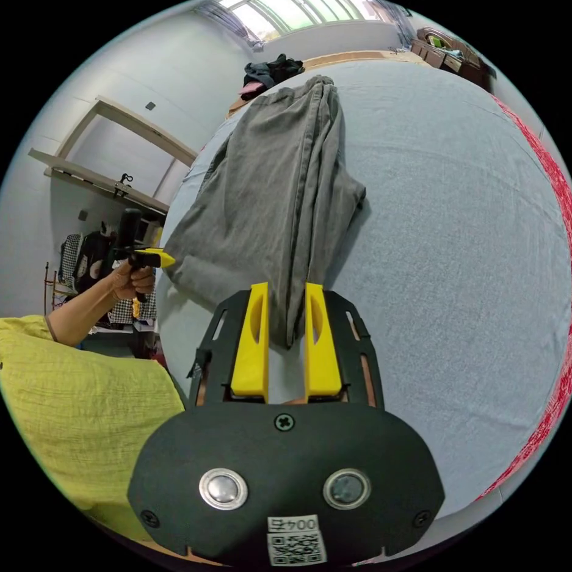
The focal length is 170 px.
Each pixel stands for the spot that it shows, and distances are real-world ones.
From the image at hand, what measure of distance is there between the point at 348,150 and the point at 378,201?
0.530 ft

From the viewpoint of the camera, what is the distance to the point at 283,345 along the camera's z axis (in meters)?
0.27

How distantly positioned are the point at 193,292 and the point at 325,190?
40.0cm

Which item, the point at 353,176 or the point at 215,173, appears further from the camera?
the point at 215,173

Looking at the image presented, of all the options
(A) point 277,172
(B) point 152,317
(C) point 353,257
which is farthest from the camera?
(B) point 152,317

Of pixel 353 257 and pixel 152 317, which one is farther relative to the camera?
pixel 152 317

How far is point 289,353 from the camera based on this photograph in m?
0.27

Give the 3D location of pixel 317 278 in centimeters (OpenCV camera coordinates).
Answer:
(4.6, -1.1, 24.4)

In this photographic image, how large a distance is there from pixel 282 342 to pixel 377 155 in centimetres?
40.7

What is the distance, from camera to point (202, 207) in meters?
0.46

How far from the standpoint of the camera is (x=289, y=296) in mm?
256

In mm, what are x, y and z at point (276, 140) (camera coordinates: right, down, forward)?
(-29, -407, 373)

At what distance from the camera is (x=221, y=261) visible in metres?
0.38

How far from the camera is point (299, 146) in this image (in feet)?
0.97

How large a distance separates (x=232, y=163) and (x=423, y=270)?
54.8 cm

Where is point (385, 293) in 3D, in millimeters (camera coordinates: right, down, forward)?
(144, 11, 220)

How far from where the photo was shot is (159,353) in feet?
7.68

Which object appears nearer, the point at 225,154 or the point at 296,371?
the point at 296,371

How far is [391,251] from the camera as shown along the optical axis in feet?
0.74

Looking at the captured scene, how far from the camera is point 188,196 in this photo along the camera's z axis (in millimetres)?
614

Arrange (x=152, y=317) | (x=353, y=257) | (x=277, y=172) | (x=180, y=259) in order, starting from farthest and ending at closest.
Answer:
(x=152, y=317) → (x=180, y=259) → (x=277, y=172) → (x=353, y=257)

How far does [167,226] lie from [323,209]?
76.4 cm

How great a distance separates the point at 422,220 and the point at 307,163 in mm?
233
